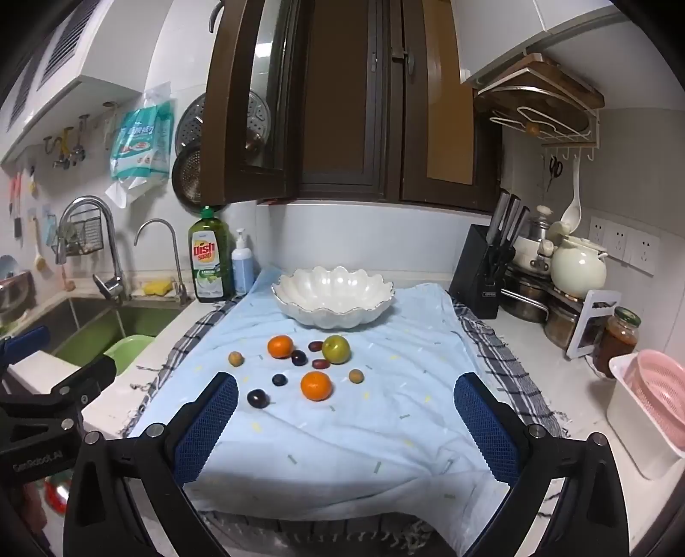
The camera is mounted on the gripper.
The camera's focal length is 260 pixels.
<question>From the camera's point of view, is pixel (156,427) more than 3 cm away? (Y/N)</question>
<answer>Y</answer>
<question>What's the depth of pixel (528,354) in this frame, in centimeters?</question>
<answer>46.3 cm</answer>
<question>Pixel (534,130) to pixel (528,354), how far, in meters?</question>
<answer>0.536 m</answer>
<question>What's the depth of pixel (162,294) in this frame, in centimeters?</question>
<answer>68.3 cm</answer>
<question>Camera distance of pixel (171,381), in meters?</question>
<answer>0.349 m</answer>
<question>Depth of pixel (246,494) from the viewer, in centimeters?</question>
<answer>20.5 cm</answer>
